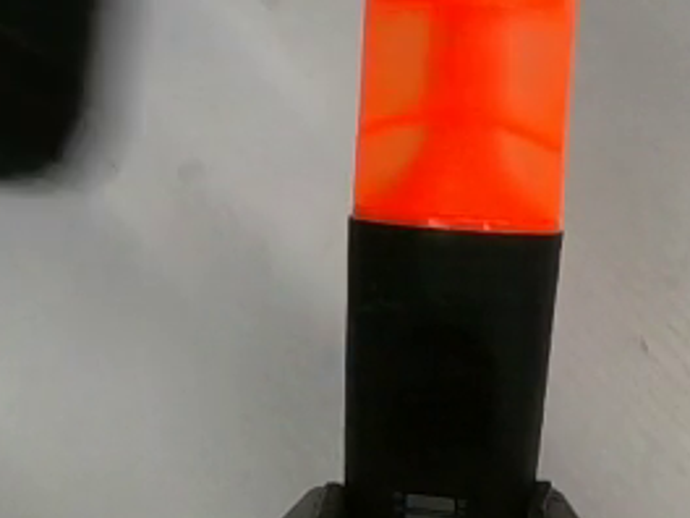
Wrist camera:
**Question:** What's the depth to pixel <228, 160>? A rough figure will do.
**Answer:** 26cm.

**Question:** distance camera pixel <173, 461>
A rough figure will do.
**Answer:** 24cm.

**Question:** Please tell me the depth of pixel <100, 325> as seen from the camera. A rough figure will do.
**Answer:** 26cm.

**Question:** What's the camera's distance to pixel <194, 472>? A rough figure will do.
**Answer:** 24cm.

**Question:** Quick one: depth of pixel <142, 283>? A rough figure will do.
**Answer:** 26cm.

